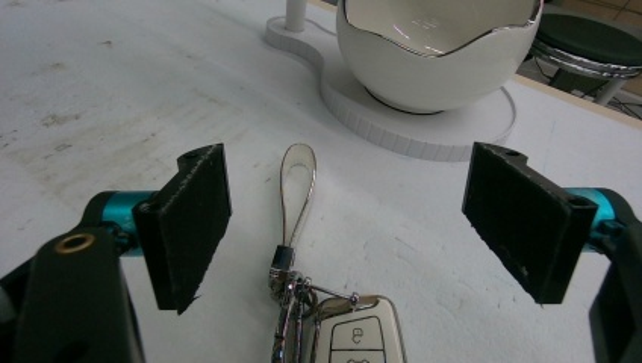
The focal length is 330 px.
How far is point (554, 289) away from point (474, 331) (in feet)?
0.261

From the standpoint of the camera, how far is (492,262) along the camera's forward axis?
0.176 metres

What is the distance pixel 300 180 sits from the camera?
202 millimetres

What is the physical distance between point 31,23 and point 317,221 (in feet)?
1.103

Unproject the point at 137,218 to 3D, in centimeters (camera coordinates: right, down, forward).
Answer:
(-3.9, 0.8, 7.1)

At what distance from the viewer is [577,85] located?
3.451 ft

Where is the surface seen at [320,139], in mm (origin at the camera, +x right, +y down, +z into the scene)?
(0, -30, 231)

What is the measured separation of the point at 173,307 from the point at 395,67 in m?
0.182

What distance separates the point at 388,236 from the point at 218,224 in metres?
0.105

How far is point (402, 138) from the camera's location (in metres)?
0.227

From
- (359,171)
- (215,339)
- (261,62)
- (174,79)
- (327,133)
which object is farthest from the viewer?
(261,62)

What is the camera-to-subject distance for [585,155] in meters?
0.267

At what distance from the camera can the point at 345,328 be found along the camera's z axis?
129 millimetres

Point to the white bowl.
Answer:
(432, 52)

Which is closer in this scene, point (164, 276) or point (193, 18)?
point (164, 276)

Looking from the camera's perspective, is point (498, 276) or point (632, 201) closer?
point (498, 276)

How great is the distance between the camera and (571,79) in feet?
3.250

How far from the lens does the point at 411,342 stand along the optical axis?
0.465 ft

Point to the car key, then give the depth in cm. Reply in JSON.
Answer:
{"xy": [355, 333], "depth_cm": 12.8}
